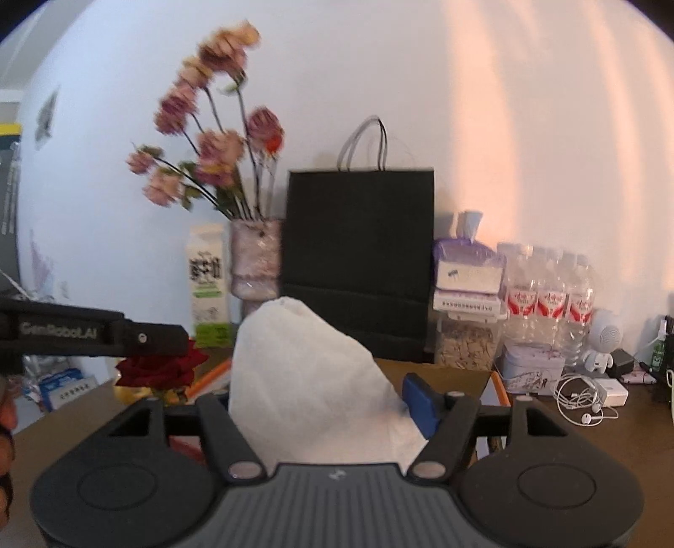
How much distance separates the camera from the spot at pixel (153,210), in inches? About 30.4 inches.
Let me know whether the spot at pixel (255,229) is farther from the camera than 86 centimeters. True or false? False.
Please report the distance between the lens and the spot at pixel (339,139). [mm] About 563 millimeters.
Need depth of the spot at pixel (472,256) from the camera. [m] About 0.415 meters.
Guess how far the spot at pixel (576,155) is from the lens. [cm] About 41.7 centimeters.
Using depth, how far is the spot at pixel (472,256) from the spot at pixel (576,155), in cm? About 34.1 centimeters.
